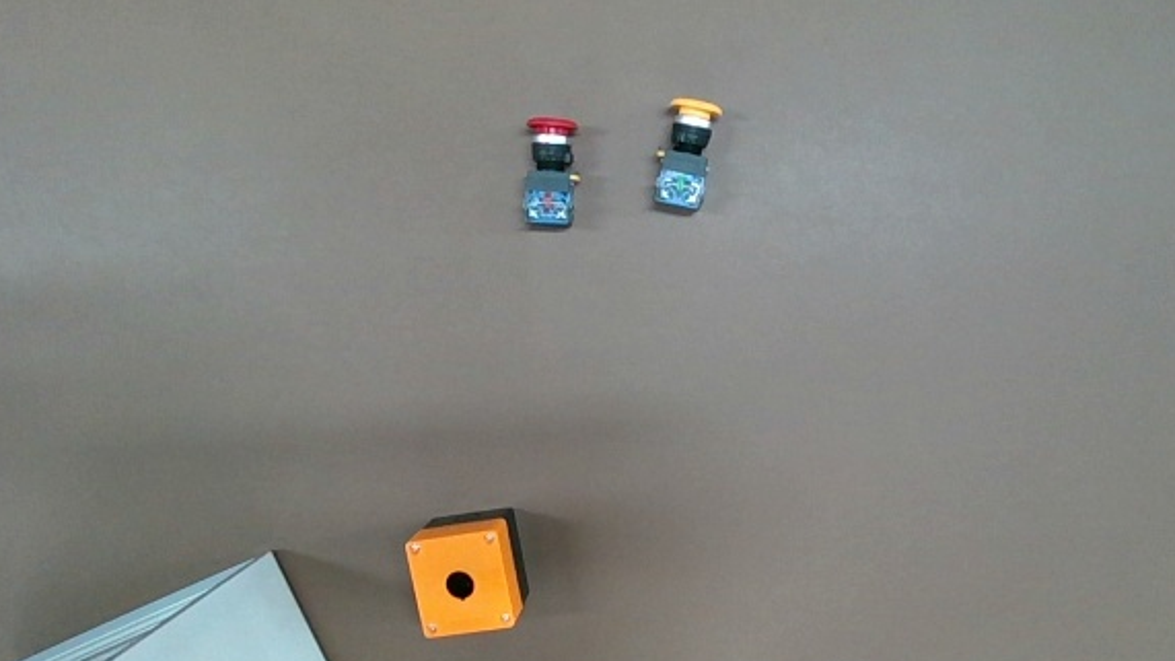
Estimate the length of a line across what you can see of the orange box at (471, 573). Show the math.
Physical span ≈ 8.6 cm
Opposite edges: (412, 584), (523, 564)
Apparent span = sqrt((523 - 412)^2 + (584 - 564)^2) = 113 px
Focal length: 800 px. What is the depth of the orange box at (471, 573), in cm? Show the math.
Depth = focal length * physical span / apparent span = 800 * 8.6 / 113 = 60.9 cm
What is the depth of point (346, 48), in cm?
61.0
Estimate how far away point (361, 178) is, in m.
0.62
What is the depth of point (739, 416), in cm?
63.8
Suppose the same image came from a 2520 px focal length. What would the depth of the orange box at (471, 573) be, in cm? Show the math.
Depth = focal length * physical span / apparent span = 2520 * 8.6 / 113 = 191.8 cm
